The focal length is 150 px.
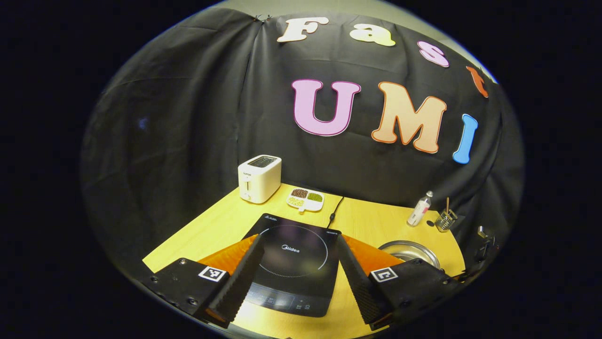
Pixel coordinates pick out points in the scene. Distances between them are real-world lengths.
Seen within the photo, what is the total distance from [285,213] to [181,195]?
541 millimetres

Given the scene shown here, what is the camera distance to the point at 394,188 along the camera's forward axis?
25.53 inches

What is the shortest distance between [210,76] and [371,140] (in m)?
0.872

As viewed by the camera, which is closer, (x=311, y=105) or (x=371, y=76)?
(x=371, y=76)

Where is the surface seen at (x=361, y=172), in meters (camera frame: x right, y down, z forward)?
(0.294, -0.003, 0.690)

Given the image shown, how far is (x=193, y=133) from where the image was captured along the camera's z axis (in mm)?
563

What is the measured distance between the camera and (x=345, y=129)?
0.640 m

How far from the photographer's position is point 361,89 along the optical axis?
1.744 ft

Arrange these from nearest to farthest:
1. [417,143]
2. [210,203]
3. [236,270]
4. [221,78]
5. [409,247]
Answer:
[236,270], [409,247], [417,143], [221,78], [210,203]

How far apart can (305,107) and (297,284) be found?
0.776 metres

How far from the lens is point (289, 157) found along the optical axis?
32.00 inches

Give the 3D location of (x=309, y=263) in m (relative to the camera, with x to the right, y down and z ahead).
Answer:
(0.021, 0.259, 0.314)

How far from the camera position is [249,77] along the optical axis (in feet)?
2.308

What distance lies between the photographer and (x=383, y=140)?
0.578 m

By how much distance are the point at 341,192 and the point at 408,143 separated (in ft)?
1.455

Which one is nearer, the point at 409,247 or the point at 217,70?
the point at 409,247

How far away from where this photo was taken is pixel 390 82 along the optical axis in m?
0.454

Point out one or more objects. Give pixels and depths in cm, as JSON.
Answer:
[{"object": "cooktop", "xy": [294, 263], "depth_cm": 30.6}]
